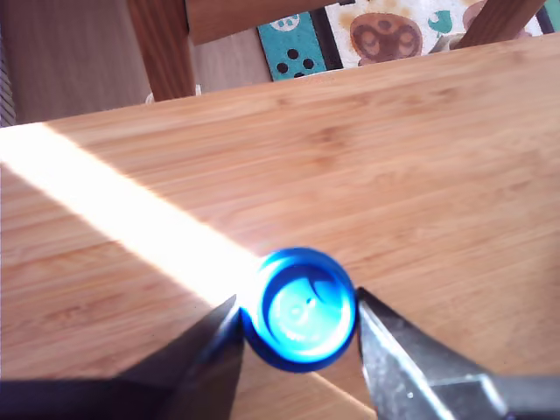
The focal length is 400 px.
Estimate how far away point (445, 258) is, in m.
0.181
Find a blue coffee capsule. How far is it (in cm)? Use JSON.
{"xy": [298, 308], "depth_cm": 11.2}
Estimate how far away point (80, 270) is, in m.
0.153
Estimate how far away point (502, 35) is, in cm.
36.7
